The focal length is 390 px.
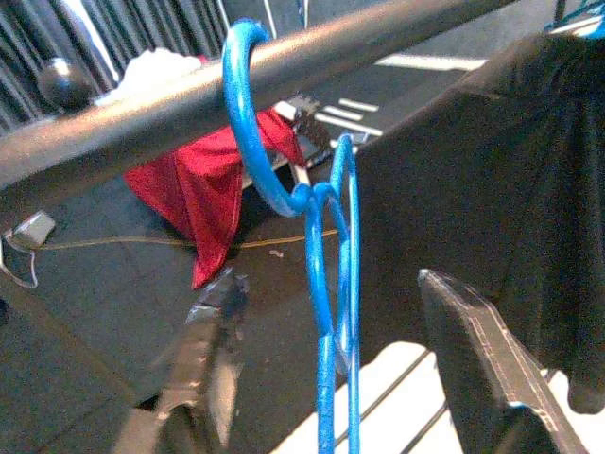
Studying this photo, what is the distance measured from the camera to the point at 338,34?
0.124 meters

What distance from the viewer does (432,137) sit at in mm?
314

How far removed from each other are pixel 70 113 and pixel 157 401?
0.083 meters

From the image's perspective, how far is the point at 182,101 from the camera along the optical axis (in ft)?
0.350

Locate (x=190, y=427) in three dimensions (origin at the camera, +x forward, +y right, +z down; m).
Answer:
(0.070, -0.021, 0.038)

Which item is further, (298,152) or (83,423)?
(298,152)

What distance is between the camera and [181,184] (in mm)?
1164

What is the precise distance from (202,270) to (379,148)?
1.018m

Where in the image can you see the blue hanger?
(325,247)

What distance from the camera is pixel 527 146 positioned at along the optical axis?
298 millimetres

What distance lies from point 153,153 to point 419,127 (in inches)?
9.81

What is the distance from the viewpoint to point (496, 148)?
30.4cm

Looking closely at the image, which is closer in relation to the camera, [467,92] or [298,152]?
[467,92]

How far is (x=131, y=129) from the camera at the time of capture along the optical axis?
0.107 metres

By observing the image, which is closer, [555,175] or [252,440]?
[555,175]

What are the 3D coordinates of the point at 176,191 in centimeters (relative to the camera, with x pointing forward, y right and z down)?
(124.2, -42.2, -10.5)

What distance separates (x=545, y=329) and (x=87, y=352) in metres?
0.520

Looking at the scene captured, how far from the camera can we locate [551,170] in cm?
30.0
